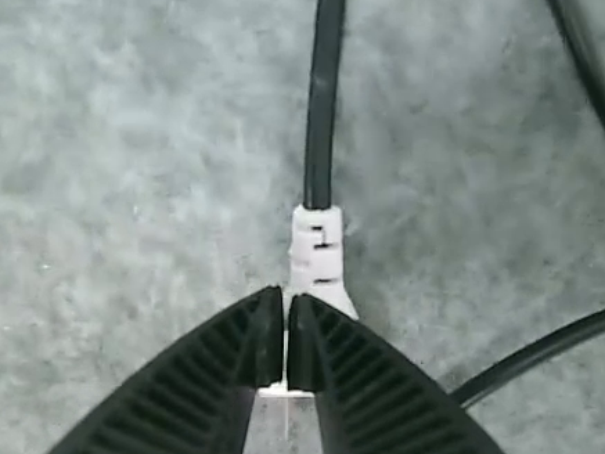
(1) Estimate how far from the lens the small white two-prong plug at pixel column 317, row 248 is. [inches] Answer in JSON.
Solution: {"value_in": 5.3}
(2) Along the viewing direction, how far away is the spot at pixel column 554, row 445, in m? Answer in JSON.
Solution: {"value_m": 0.155}
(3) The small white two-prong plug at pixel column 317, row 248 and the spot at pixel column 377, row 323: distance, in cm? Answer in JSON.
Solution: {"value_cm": 2.5}
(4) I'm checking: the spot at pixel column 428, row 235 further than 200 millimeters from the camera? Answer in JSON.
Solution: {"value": false}
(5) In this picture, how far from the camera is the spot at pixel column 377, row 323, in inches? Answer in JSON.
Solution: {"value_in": 5.7}
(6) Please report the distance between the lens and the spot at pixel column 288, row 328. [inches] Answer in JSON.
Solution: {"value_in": 5.0}
